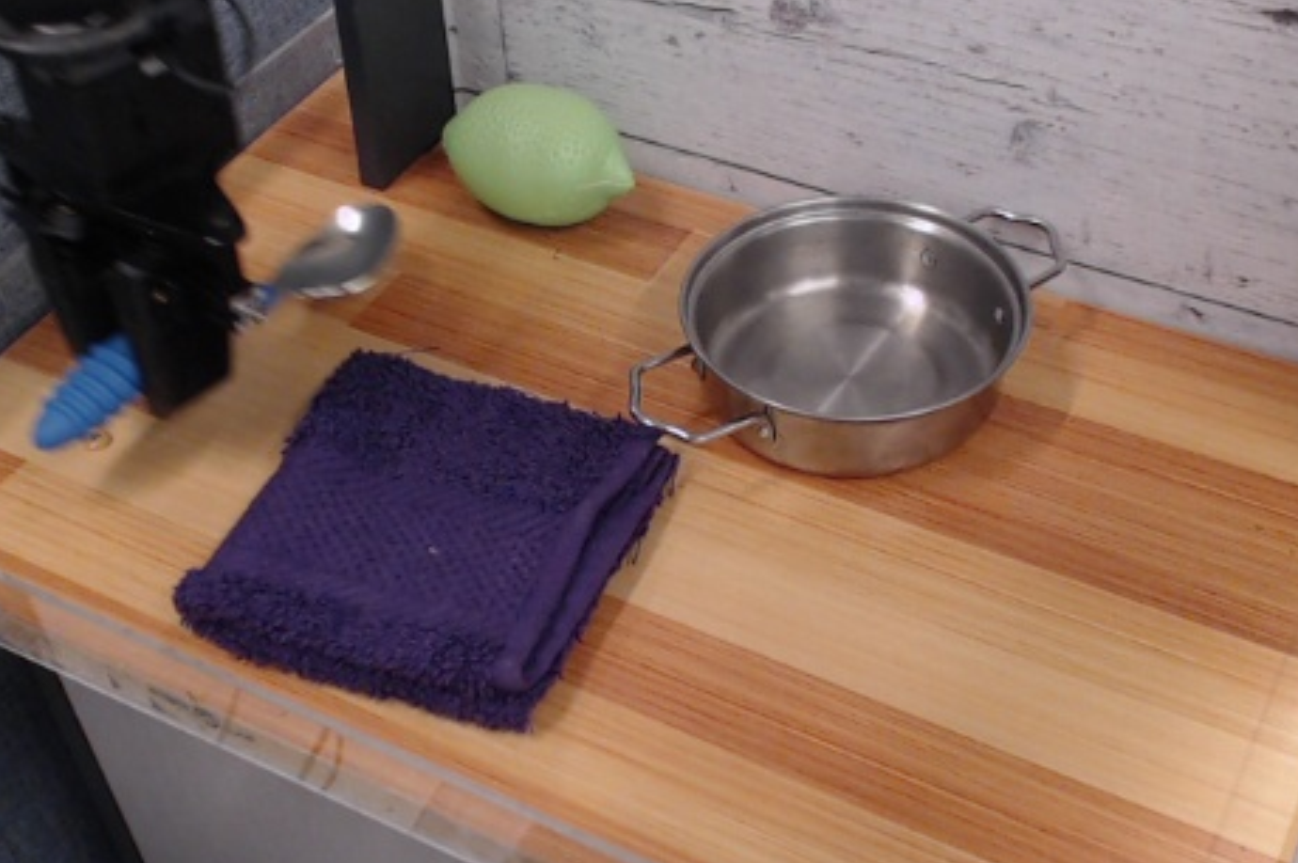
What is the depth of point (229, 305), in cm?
44.1
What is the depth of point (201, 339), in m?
0.479
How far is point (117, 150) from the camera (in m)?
0.439
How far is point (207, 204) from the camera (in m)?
0.441
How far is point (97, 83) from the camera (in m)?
0.427
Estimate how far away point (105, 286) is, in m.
0.488
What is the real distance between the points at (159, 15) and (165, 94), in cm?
2.1
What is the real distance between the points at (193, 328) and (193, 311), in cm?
1.5
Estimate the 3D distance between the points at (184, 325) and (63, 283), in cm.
3.7
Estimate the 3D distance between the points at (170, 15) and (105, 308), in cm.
9.5
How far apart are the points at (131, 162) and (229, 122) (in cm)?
3.2
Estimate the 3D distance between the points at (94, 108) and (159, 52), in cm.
2.3
